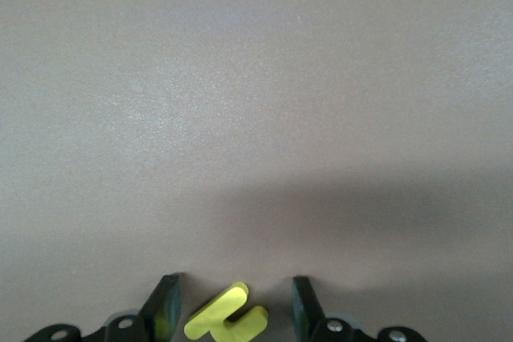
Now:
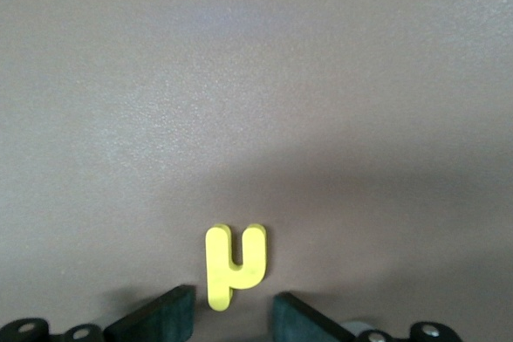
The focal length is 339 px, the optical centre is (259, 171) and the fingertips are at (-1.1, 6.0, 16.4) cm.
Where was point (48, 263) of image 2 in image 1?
[61, 262]
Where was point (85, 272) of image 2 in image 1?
[95, 273]
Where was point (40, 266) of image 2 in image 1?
[54, 263]
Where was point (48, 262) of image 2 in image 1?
[62, 260]
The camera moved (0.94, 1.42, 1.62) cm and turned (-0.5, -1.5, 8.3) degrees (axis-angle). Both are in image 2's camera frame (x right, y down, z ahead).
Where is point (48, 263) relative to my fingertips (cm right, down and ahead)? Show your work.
Match in image 1: (61, 262)
Lens distortion: small
Corrected for the turn = (61, 262) rotated by (0.5, 1.5, -8.3) degrees = (88, 284)
Shift in x = 88 - 48 = 40 px
Pixels from centre = 88 - 259 = -171 px
Depth = (focal length * move right - pixels from centre * move ahead) / shift = (339 * 0.94 - (-171) * 1.62) / 40 = (318.66 - (-277.02)) / 40 = 595.68 / 40 = 14.9 cm
Right of the camera = (x - centre x) * depth / focal length = (48 - 259) * 14.9 / 339 = -9.3 cm
Down from the camera = (y - centre y) * depth / focal length = (263 - 171) * 14.9 / 339 = 4.0 cm
From the fingertips = (right, down, depth) - fingertips = (-9.3, 4.0, 14.9) - (-1.1, 6.0, 16.4) = (-8.2, -2.0, -1.5) cm
Is that point where the fingertips would close? no
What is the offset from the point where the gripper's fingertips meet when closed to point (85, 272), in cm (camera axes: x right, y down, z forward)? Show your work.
Match in image 1: (95, 273)
Lens distortion: small
Corrected for the turn = (95, 273) rotated by (0.5, 1.5, -8.3) degrees = (122, 290)
Shift in x = 122 - 85 = 37 px
Pixels from centre = 122 - 259 = -137 px
Depth = (focal length * move right - pixels from centre * move ahead) / shift = (339 * 0.94 - (-137) * 1.62) / 37 = (318.66 - (-221.94)) / 37 = 540.6 / 37 = 14.6 cm
Right of the camera = (x - centre x) * depth / focal length = (85 - 259) * 14.6 / 339 = -7.5 cm
Down from the camera = (y - centre y) * depth / focal length = (272 - 171) * 14.6 / 339 = 4.3 cm
From the fingertips = (right, down, depth) - fingertips = (-7.5, 4.3, 14.6) - (-1.1, 6.0, 16.4) = (-6.4, -1.7, -1.8) cm
Is that point where the fingertips would close? no
